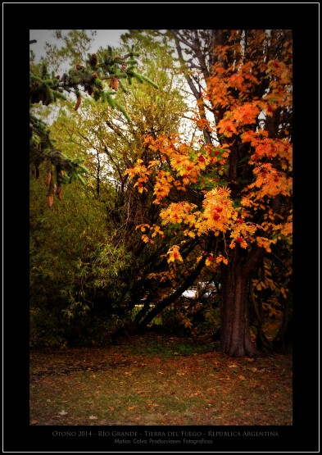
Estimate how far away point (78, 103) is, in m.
4.203
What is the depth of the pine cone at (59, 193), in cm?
430.1
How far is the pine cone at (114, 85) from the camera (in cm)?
423.4
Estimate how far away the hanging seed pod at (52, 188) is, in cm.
415.6
